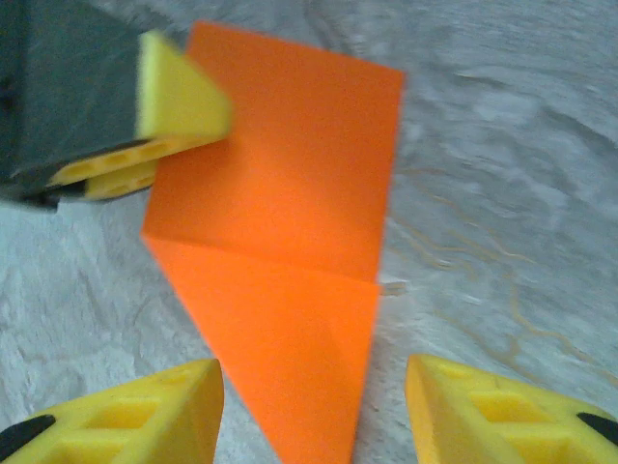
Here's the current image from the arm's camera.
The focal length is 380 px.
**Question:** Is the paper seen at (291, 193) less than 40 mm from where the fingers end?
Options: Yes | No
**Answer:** No

